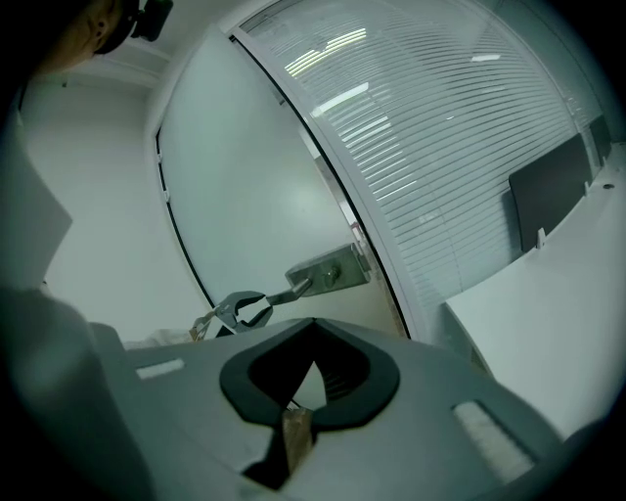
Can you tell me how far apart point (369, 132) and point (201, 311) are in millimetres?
1087

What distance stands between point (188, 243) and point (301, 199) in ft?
2.177

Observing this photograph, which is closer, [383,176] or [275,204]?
[383,176]

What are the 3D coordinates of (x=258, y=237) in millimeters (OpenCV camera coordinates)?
(-189, -37, 484)

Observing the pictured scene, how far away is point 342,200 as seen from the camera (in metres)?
0.377

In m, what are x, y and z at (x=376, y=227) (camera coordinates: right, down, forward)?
(0.151, -0.050, 0.342)

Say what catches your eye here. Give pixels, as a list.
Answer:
- handle plate (328, 273)

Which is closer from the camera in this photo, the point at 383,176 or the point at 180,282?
the point at 383,176

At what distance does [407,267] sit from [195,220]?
33.36 inches

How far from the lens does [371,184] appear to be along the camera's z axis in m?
0.324

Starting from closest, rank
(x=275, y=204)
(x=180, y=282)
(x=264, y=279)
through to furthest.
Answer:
(x=275, y=204), (x=264, y=279), (x=180, y=282)

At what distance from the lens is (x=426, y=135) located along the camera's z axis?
0.836ft

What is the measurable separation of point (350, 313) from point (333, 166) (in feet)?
1.443

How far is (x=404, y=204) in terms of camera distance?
0.317m

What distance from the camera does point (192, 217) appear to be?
576 mm

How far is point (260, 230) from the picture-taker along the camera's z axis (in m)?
0.474

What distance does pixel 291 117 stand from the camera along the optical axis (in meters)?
0.351

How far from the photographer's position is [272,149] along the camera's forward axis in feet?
1.290
